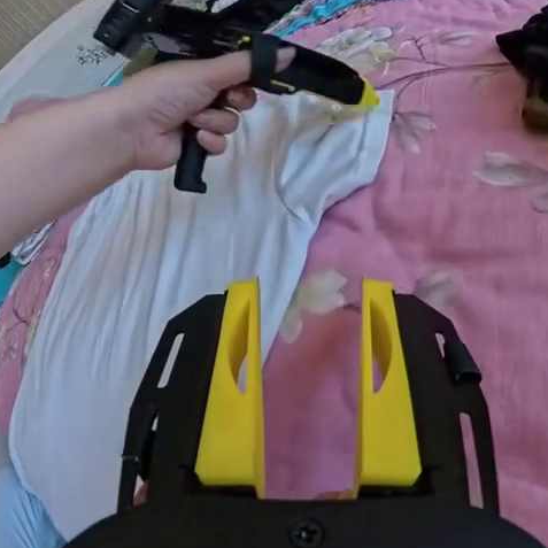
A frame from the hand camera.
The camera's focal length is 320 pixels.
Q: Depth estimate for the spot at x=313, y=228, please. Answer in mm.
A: 207
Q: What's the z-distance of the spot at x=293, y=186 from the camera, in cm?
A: 23.0
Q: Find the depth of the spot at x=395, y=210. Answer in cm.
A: 19.1
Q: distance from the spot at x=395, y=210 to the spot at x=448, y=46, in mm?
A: 197
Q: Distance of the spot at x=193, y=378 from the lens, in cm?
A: 8.0
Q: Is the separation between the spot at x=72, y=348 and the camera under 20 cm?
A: No
